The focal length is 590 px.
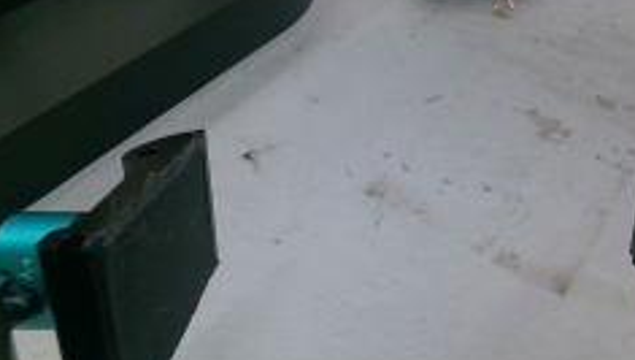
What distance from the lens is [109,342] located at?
0.242 feet

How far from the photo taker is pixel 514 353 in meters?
0.157

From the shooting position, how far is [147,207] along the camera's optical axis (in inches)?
3.19

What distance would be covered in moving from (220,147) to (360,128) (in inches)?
2.14

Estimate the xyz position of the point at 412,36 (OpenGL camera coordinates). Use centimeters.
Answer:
(4.6, 6.9, -27.7)

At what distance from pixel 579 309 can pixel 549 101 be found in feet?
0.334

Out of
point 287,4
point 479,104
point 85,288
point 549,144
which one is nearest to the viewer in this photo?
point 85,288

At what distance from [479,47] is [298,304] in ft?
0.522

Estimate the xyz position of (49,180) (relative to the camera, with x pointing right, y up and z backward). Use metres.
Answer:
(-0.095, 0.000, -0.217)

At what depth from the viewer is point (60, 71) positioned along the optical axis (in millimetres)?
272

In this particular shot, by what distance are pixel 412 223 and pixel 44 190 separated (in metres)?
0.131

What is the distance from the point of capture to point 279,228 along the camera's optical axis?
7.61 inches

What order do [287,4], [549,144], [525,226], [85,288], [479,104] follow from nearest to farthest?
1. [85,288]
2. [525,226]
3. [549,144]
4. [479,104]
5. [287,4]

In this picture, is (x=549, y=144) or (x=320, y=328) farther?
(x=549, y=144)

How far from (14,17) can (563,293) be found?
292 mm

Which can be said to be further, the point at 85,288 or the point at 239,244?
the point at 239,244

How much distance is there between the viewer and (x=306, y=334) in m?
0.165

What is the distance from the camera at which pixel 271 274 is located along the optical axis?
0.180 meters

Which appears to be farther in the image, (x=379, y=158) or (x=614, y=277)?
(x=379, y=158)

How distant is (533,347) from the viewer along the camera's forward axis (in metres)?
0.157

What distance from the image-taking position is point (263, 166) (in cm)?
21.7

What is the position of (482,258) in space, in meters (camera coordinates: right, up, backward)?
(0.052, -0.024, -0.180)

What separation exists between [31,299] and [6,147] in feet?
0.464
